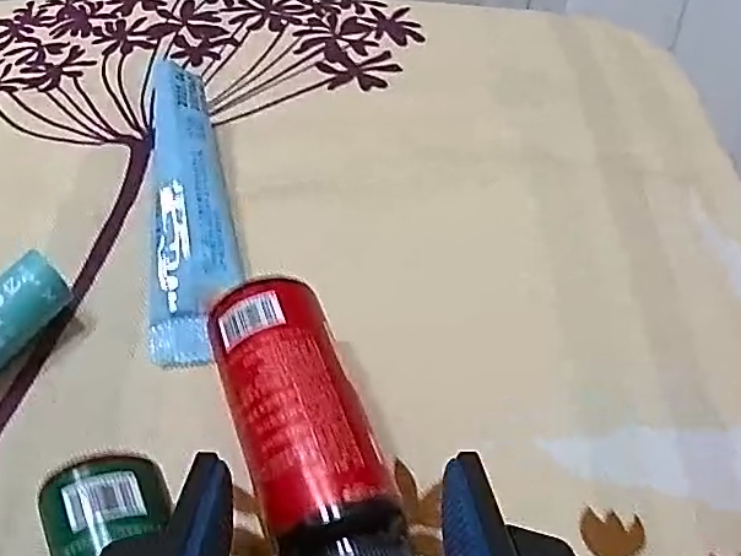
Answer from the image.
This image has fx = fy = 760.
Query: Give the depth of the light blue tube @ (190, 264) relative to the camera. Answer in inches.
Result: 7 inches
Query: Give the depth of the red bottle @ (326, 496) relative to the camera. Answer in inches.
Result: 5 inches
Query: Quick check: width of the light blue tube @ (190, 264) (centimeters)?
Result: 2 centimeters
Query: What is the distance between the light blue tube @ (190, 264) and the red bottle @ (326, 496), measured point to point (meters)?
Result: 0.07 meters
